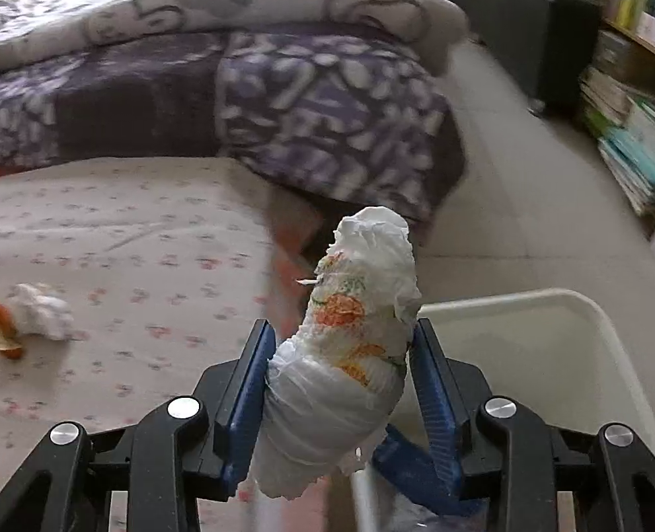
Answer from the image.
Please compute the straight-line distance between the surface at (626,232) and the surface at (177,203). Measure in cm. Leave out the unit. 87.6
Determine the distance from the surface at (328,39) to the surface at (376,220). Measure in cm. Leave out the unit. 44.9
Of the surface at (177,203) and the surface at (328,39), is the latter farther from the camera? Yes.
Find the depth of the surface at (376,220). Measure in cm. Leave out the unit. 12.6
Under 40 cm from the camera, the surface at (180,355)? Yes.
Is the surface at (626,232) further back in the scene than the surface at (283,34)? Yes.
Tell me the distance from the viewpoint to the surface at (467,433). Measure in cm. Leave out the unit. 7.3
How much distance lies between the surface at (180,355) and the surface at (467,433), point to point? Measure in cm. Leave out the unit. 25.0
